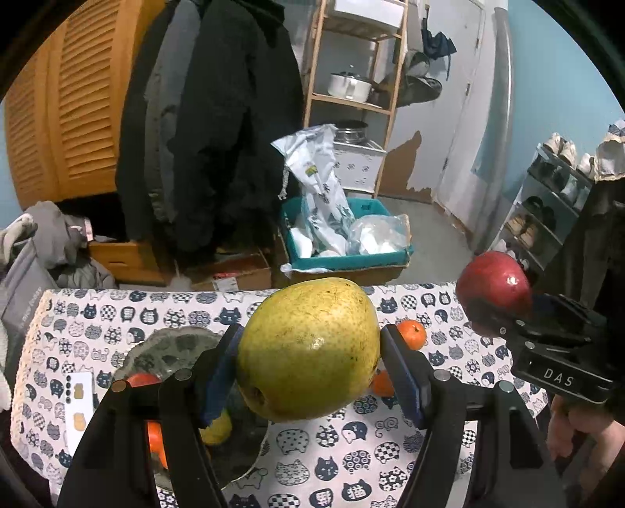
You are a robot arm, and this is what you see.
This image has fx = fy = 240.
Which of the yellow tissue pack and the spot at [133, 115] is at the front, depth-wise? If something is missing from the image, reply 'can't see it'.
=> can't see it
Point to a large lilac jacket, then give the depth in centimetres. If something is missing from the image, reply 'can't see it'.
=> can't see it
